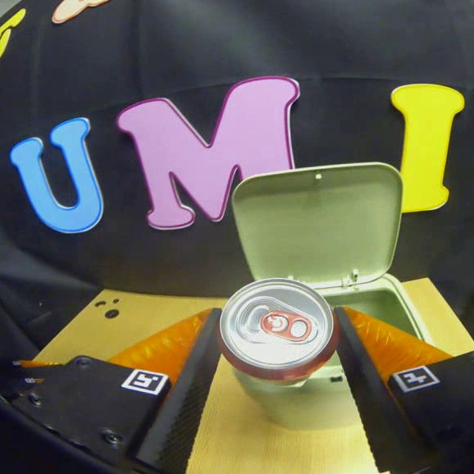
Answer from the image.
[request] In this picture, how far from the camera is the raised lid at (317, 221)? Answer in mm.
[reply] 299 millimeters.
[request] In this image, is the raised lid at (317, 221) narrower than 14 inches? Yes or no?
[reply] Yes.
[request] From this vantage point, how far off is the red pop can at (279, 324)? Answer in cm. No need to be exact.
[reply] 12 centimeters.
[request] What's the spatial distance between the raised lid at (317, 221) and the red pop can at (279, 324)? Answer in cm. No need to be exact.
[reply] 19 centimeters.
